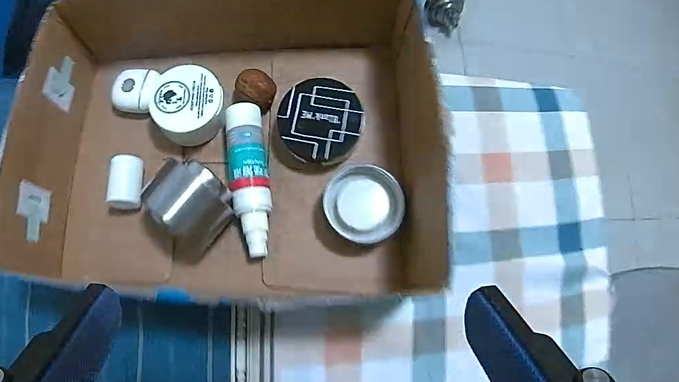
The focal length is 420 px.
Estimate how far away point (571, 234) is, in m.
0.32
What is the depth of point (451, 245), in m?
0.23
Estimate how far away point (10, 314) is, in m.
0.33
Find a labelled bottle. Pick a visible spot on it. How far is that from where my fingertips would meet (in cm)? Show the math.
Where the fingertips would meet: at (296, 281), depth ≈ 12.9 cm
Labelled bottle: at (247, 157), depth ≈ 33.2 cm
Forward = object depth - fingertip depth = 33.2 - 12.9 = 20.3 cm
Right of the fingertips ≈ -3.7 cm
Down from the fingertips ≈ -4.4 cm
Distance = √(forward² + right² + down²) = √(20.3² + (-3.7)² + (-4.4)²) = 21.1 cm
